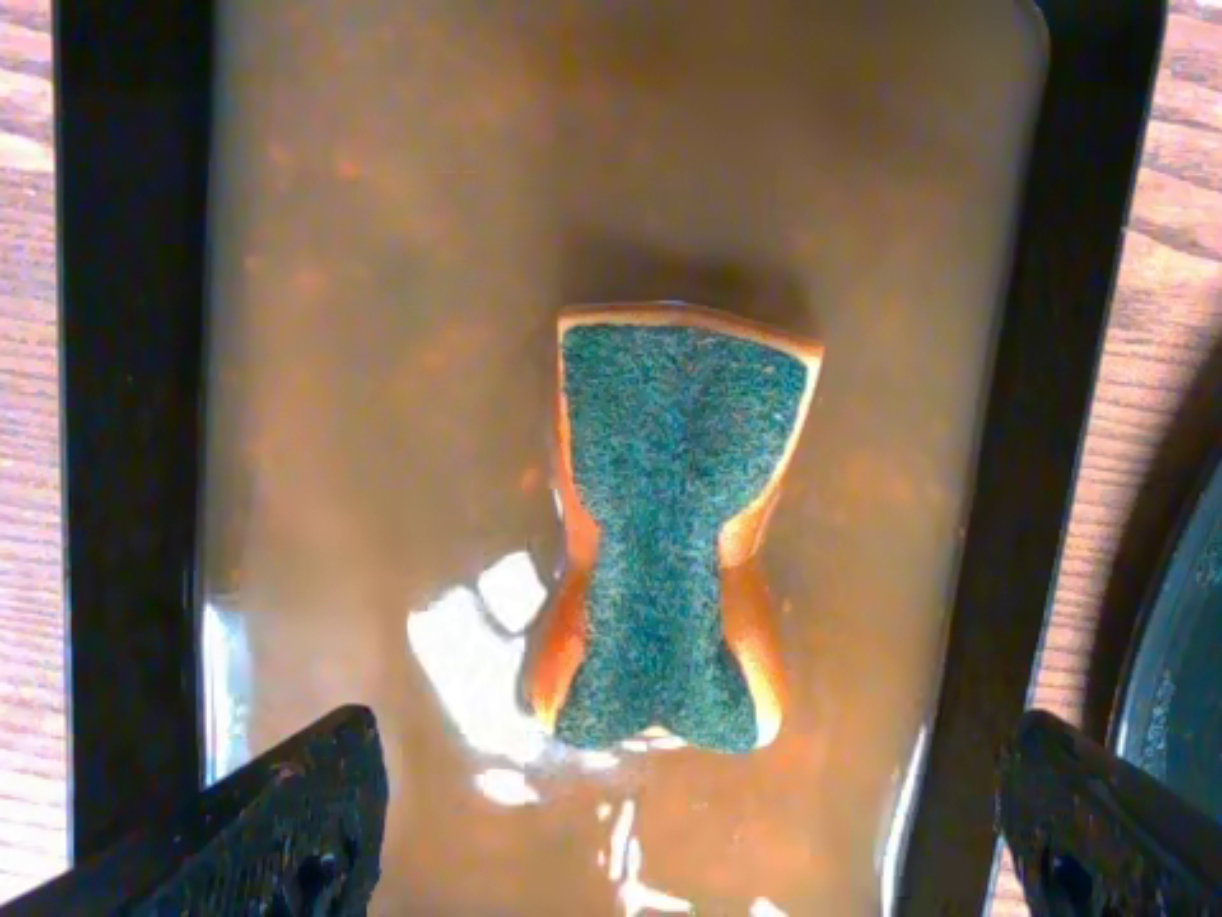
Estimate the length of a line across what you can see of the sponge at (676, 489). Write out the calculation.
Real span: about 8.6 cm
Opposite edges: (656, 728), (693, 307)
Apparent span = sqrt((693 - 656)^2 + (728 - 307)^2) = 423 px
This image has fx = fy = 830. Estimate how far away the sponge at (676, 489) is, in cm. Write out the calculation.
Distance = focal length * real span / apparent span = 830 * 8.6 / 423 = 16.9 cm
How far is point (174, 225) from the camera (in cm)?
16.5
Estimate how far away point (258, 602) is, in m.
0.191
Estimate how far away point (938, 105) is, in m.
0.177
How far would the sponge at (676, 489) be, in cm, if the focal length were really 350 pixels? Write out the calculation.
Distance = focal length * real span / apparent span = 350 * 8.6 / 423 = 7.1 cm
